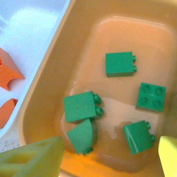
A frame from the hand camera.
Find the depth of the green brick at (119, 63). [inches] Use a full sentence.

Relative to the camera, the green brick at (119, 63) sits at a depth of 8.0 inches.

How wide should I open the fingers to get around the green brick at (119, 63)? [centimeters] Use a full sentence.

A grasp on the green brick at (119, 63) requires a jaw opening of about 3.8 centimeters.

